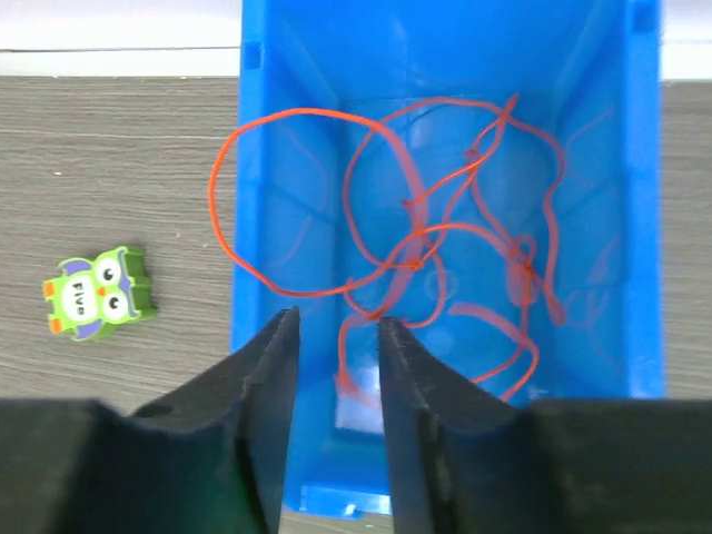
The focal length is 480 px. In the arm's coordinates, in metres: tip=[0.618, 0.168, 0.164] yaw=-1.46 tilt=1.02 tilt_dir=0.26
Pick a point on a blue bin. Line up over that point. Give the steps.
Blue bin: at (358, 56)
Where the gripper would land: (395, 325)
Gap right in the image ≈ -0.009 m
Gap up in the image ≈ 0.132 m
Image right, in the arm's axes = (cos(yaw), sin(yaw)) = (cos(-1.46), sin(-1.46)) = (0.111, -0.994)
Image up, in the arm's axes = (-sin(yaw), cos(yaw)) = (0.994, 0.111)
Move = gap right * image right + gap up * image up = -0.009 * (0.111, -0.994) + 0.132 * (0.994, 0.111) = (0.130, 0.024) m
Target = tip + move = (0.618, 0.168) + (0.130, 0.024) = (0.748, 0.192) m
Distance to move = sqrt(0.130^2 + 0.024^2) = 0.132 m
Lined up to begin with (within 0.02 m)? 0.132 >= 0.02, so no
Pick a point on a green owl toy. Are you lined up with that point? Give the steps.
Green owl toy: at (99, 294)
Where the gripper would land: (395, 325)
Gap right in the image ≈ -0.189 m
Gap up in the image ≈ 0.018 m
Image right, in the arm's axes = (cos(yaw), sin(yaw)) = (cos(-1.46), sin(-1.46)) = (0.111, -0.994)
Image up, in the arm's axes = (-sin(yaw), cos(yaw)) = (0.994, 0.111)
Move = gap right * image right + gap up * image up = -0.189 * (0.111, -0.994) + 0.018 * (0.994, 0.111) = (-0.003, 0.190) m
Target = tip + move = (0.618, 0.168) + (-0.003, 0.190) = (0.615, 0.358) m
Distance to move = sqrt((-0.003)^2 + 0.190^2) = 0.190 m
Lined up (within 0.02 m)? 0.190 >= 0.02, so no
